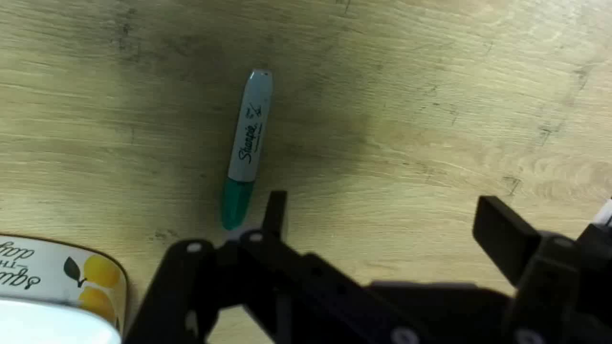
Please tell me the depth of the marker located at (258, 89) as seen from the camera. Give it in centimetres. Number only.

24.6

How wide is the marker located at (258, 89), for grasping purposes, in centimetres? Number only.

2.2

